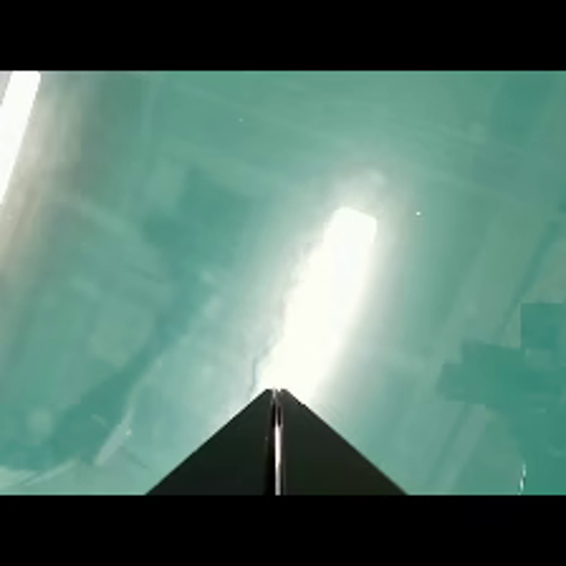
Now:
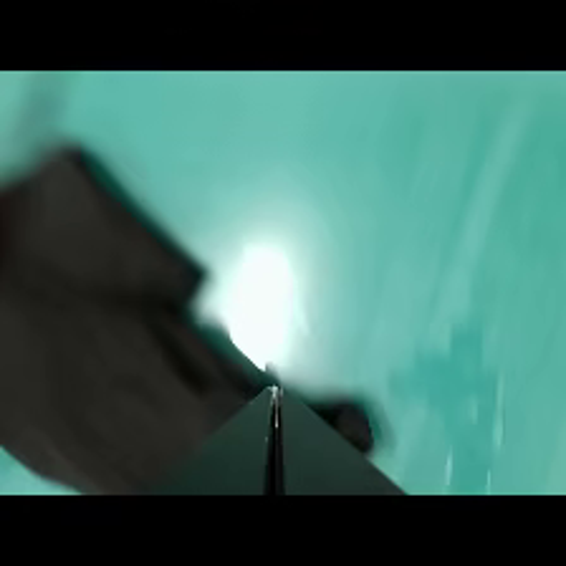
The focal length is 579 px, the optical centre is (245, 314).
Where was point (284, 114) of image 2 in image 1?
out of view
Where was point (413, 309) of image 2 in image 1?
out of view
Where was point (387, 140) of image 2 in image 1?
out of view
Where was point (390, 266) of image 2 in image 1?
out of view
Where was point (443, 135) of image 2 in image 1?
out of view
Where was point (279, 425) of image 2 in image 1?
on the gripper
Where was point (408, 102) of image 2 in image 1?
out of view
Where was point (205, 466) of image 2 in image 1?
on the gripper
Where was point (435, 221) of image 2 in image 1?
out of view
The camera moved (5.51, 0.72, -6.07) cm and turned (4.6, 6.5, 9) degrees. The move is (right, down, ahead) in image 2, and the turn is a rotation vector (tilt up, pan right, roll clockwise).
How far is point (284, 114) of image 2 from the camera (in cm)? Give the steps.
Same point in image 1: out of view, so can't triangulate
Estimated depth ≈ 38.2 cm
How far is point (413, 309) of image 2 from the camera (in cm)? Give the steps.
Same point in image 1: out of view, so can't triangulate
Estimated depth ≈ 38.6 cm
